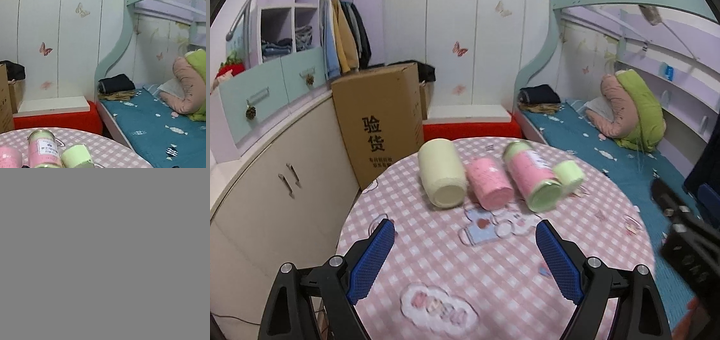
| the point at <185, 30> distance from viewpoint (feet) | 6.3 |
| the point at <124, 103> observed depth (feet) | 5.0 |
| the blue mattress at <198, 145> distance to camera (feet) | 3.0 |
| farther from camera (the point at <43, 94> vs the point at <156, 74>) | point at <156, 74> |
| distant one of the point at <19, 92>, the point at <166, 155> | point at <19, 92> |
